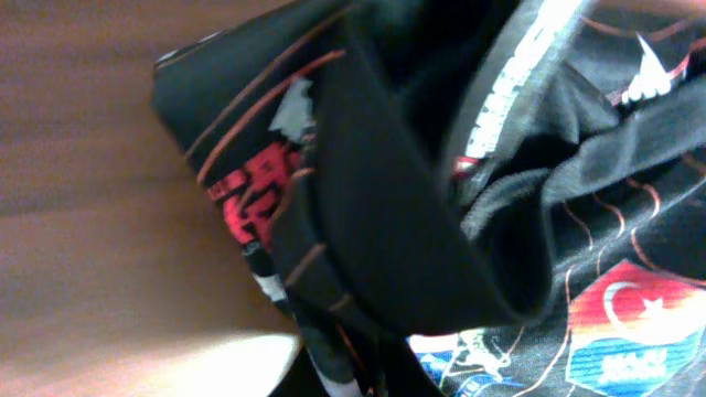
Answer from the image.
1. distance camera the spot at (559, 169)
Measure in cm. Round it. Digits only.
10
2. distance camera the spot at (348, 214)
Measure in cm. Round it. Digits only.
7
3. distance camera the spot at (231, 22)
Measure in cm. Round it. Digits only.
8
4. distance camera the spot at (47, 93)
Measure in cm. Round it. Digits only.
7
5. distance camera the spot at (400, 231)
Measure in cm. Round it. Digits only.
7
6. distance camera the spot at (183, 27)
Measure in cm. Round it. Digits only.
7
